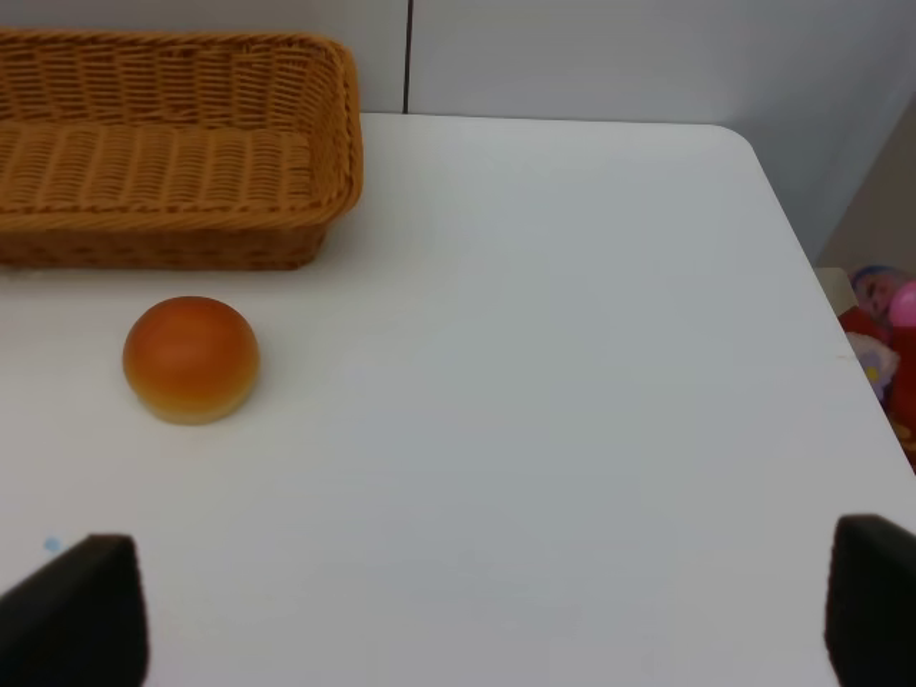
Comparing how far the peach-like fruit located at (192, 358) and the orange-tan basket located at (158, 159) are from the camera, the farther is the orange-tan basket.
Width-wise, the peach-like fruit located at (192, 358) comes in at 2.6 in.
